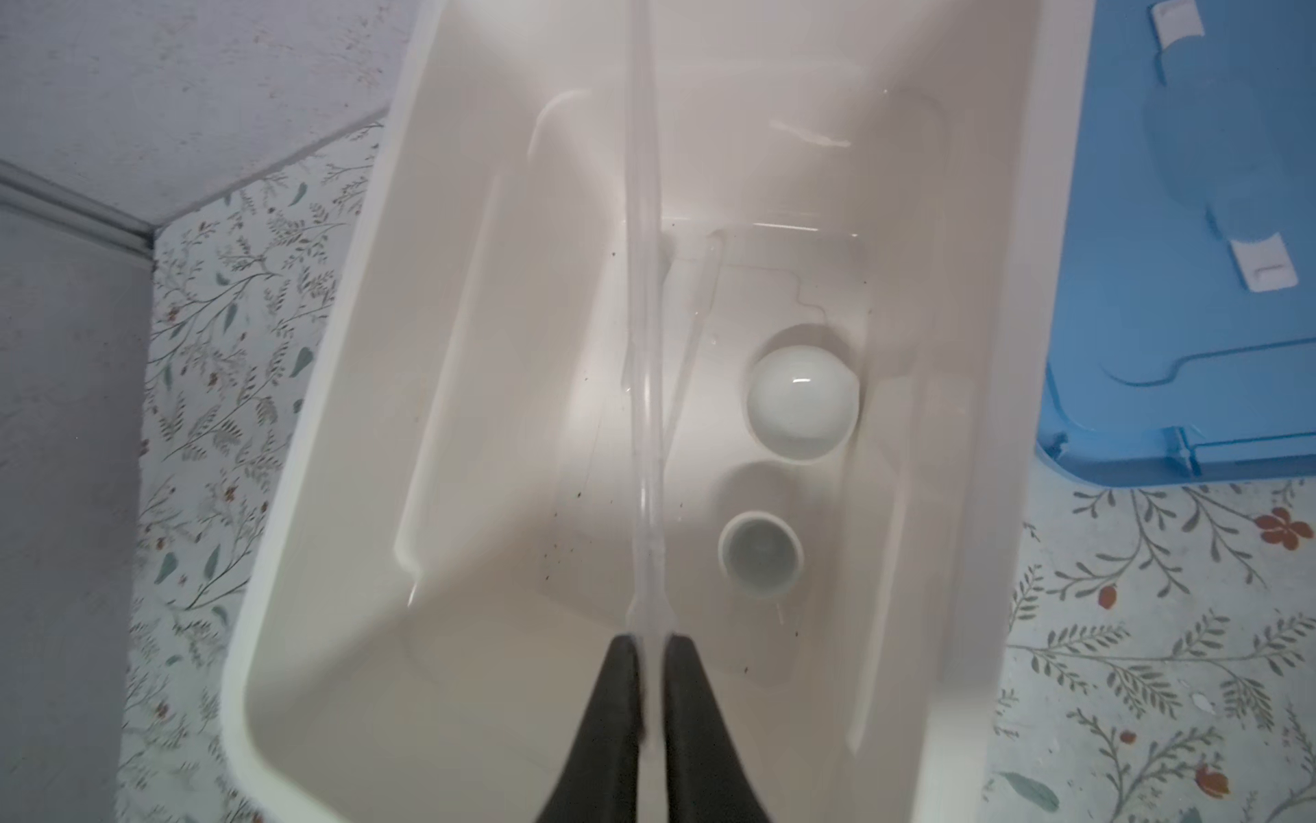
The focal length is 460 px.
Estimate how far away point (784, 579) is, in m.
0.244
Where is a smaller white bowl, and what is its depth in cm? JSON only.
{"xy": [802, 389], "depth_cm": 27.4}
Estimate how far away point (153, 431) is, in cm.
47.2
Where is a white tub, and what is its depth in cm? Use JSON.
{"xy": [870, 129], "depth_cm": 21.6}
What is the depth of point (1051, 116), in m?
0.117
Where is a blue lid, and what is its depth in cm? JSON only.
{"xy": [1181, 364], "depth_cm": 23.6}
